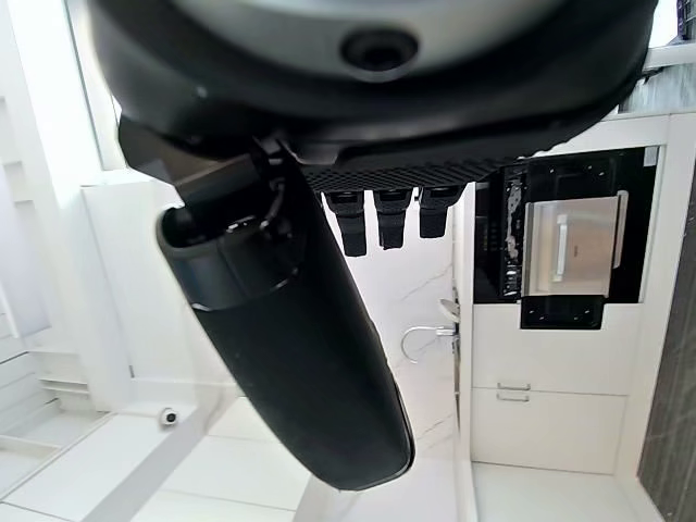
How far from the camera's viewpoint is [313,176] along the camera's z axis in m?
0.077

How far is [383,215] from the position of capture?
16.2cm

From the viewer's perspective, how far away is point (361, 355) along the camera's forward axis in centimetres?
8.0

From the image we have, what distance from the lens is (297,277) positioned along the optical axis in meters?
0.066

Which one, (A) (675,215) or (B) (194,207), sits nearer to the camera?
(B) (194,207)

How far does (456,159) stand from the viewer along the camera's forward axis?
0.063m

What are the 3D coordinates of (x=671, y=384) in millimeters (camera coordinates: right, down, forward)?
(1256, 440, 1248)

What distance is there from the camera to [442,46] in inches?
1.73

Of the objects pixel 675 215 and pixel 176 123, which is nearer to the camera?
pixel 176 123

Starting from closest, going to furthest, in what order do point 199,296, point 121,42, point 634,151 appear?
point 121,42, point 199,296, point 634,151

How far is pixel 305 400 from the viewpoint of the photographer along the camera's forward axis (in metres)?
0.079

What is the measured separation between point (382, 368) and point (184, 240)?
0.057 metres

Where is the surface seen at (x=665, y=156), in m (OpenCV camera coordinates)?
(1.060, -0.382, 1.079)

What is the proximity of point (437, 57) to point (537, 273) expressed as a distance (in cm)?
110.5

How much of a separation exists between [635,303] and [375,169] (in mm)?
1574

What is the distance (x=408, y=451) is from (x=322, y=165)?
0.091m

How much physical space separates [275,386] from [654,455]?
6.384 ft

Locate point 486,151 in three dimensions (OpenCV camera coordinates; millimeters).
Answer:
(25, -21, 59)

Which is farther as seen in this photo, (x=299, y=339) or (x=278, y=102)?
(x=299, y=339)

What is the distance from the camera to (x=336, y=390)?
0.260 feet

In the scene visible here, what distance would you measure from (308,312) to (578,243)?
1.117m

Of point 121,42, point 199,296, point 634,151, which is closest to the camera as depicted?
point 121,42

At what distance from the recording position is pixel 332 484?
0.331 feet
